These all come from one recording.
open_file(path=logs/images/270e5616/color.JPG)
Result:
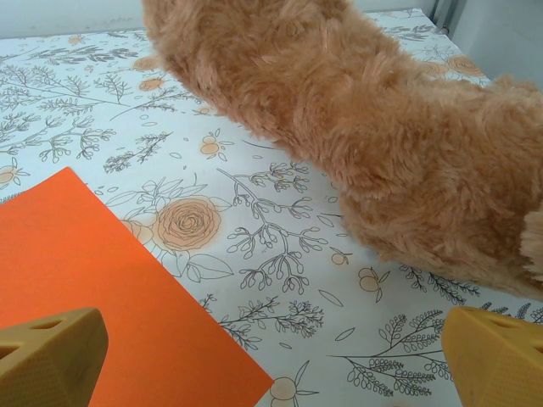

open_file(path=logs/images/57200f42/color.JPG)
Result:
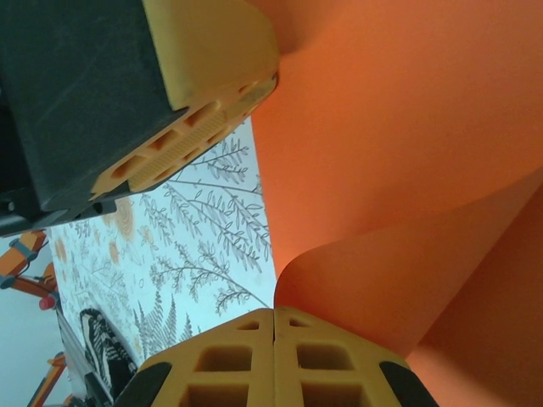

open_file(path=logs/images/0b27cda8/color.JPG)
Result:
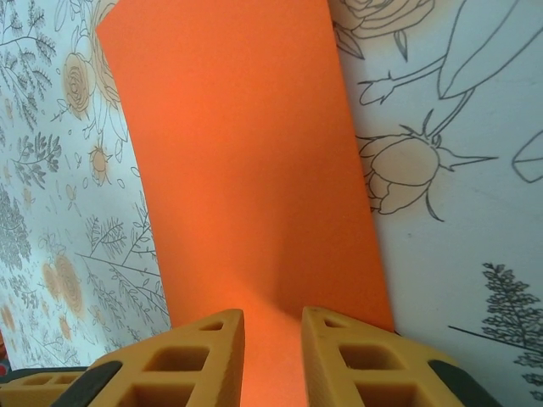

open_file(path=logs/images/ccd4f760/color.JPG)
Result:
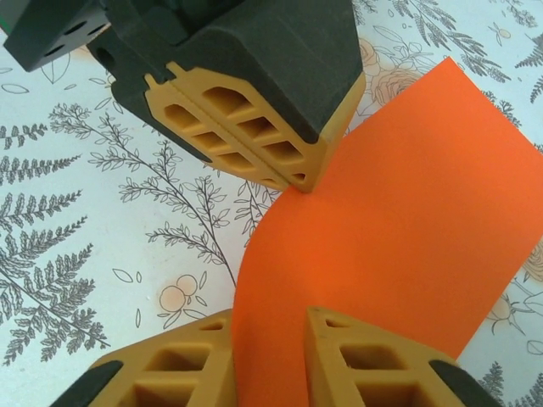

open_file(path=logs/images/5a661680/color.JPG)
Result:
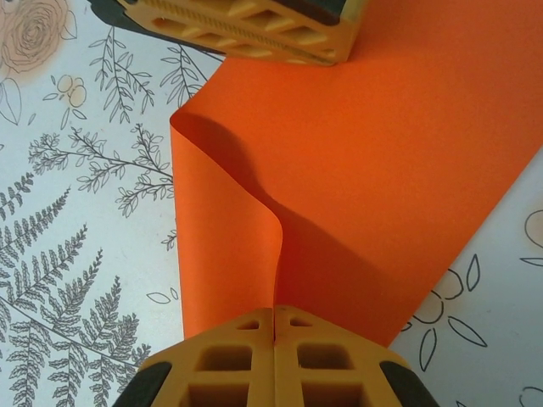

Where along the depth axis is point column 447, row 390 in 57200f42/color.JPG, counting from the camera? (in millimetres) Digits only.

87

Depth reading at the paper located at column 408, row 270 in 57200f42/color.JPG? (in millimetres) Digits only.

72

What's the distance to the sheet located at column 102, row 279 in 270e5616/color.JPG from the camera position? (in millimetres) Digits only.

174

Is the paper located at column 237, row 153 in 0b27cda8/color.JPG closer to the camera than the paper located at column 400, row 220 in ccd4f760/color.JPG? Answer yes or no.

Yes.

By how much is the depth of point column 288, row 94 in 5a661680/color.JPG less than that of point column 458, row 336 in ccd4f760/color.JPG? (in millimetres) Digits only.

32

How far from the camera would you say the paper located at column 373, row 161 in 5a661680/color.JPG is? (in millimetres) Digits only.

95

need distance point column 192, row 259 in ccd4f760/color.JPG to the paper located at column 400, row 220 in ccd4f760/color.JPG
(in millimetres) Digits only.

92

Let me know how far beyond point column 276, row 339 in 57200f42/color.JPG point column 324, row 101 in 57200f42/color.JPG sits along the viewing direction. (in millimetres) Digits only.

26

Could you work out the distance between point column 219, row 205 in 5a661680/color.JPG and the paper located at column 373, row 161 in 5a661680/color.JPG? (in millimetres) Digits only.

49

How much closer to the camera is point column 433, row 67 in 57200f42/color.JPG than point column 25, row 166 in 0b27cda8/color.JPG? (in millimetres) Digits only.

161

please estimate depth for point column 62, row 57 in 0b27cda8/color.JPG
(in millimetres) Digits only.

160

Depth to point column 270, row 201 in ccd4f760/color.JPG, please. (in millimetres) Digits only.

154

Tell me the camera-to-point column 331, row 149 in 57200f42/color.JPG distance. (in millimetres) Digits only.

100

